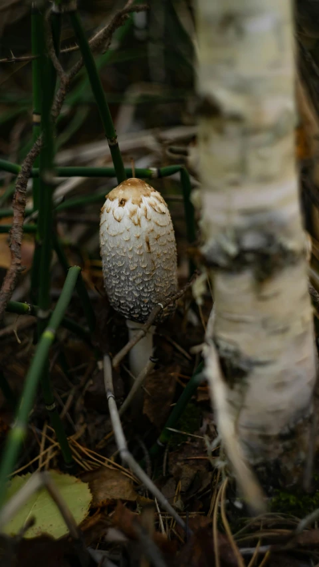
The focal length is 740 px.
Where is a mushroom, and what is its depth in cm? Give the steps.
Pixel: (137, 259)
Edge pixels: (133, 179), (139, 373)
Span in pixels = sqrt((139 - 133)^2 + (373 - 179)^2) = 194 px
Real span: about 11.4 cm
Distance = focal length * real span / span in pixels = 740 * 11.4 / 194 = 43.5 cm
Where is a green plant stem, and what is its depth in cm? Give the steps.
Pixel: (48, 223)
Edge pixels: (42, 14), (65, 462)
Span in pixels = sqrt((65 - 42)^2 + (462 - 14)^2) = 449 px
Real span: about 20.4 cm
Distance = focal length * real span / span in pixels = 740 * 20.4 / 449 = 33.6 cm
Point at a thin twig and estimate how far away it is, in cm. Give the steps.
Pixel: (125, 450)
Edge pixels: (104, 357), (186, 531)
Span in pixels = sqrt((186 - 104)^2 + (531 - 357)^2) = 192 px
Real span: about 9.3 cm
Distance = focal length * real span / span in pixels = 740 * 9.3 / 192 = 35.8 cm
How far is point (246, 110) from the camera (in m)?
0.299
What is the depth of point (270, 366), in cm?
33.0
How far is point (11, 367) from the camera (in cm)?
52.9
